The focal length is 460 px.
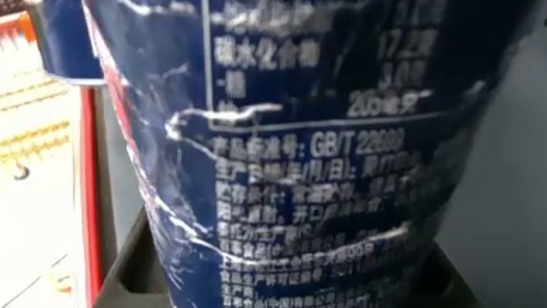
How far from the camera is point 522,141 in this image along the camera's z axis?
0.281 metres

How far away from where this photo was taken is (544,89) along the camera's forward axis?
0.317m

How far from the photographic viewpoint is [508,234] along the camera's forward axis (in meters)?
0.235

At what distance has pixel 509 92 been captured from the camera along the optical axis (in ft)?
1.031

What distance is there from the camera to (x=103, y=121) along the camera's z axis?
0.278 m

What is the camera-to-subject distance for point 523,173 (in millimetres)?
262

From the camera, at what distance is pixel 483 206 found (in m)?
0.248

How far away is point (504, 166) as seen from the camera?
26.6cm

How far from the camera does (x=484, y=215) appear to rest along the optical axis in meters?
0.244
